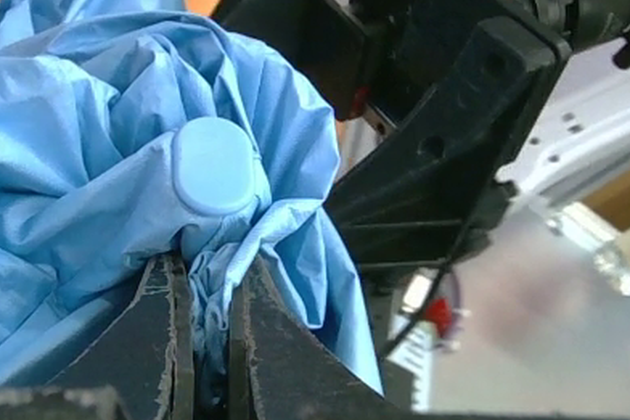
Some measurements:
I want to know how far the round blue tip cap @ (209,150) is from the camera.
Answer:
12.5 cm
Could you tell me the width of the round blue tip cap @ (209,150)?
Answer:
1.5 cm
